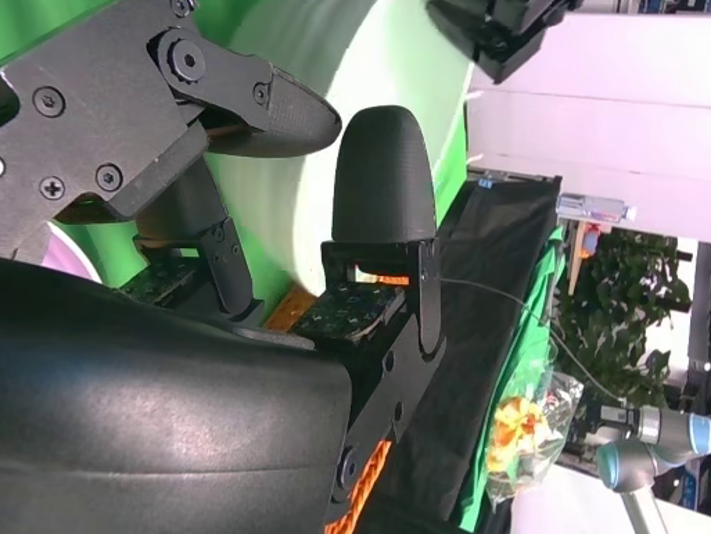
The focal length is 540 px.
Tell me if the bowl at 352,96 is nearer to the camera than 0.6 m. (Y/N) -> Y.
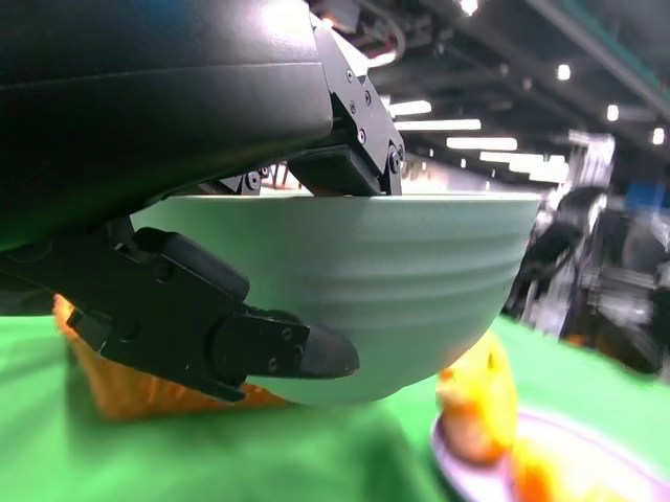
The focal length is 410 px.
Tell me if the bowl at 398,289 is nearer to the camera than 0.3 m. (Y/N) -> Y.
